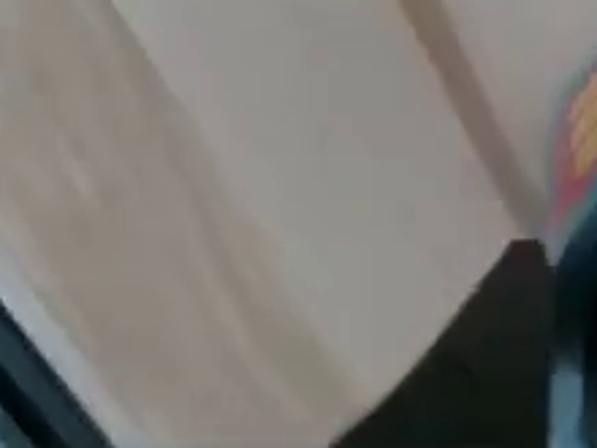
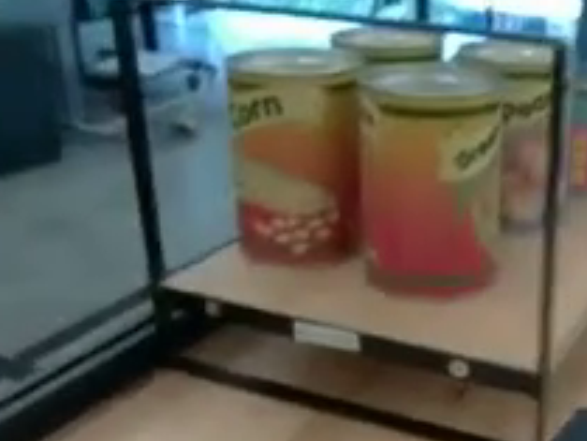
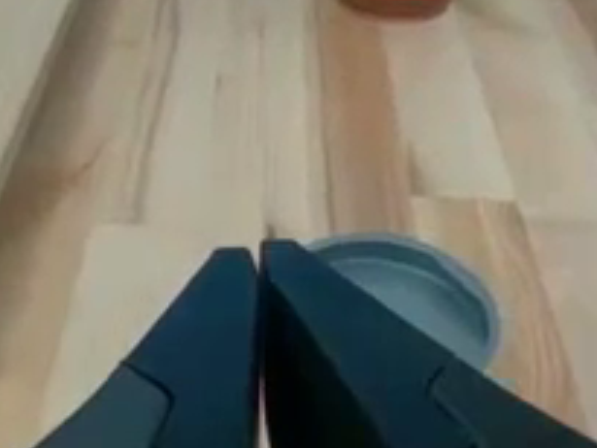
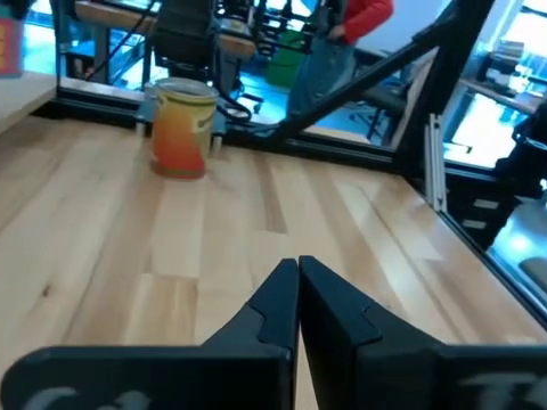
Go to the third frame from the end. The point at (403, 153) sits 41.9 centimeters from the camera.
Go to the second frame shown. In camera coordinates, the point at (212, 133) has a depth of 385.4 centimeters.
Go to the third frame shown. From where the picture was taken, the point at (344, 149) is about 43.6 centimeters away.
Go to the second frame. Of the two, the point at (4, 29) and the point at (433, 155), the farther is the point at (4, 29).
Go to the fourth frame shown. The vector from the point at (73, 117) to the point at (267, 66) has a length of 327.7 centimeters.
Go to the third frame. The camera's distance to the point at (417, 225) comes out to 39.7 centimeters.
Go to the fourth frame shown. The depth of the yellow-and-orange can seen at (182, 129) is 39.2 centimeters.
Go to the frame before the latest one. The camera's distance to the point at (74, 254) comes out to 36.8 centimeters.
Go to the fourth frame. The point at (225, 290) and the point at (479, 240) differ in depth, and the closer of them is the point at (225, 290).
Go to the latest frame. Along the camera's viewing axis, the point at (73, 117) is 49.5 centimeters out.
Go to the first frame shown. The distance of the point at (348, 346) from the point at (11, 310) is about 6.5 centimeters.
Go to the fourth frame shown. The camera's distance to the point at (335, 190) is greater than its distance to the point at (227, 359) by 46.7 centimeters.
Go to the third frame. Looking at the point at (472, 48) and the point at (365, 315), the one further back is the point at (472, 48).
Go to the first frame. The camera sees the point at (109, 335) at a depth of 18.2 centimeters.
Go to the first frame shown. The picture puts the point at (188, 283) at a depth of 17.3 centimeters.
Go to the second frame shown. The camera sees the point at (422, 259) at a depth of 43.2 centimeters.
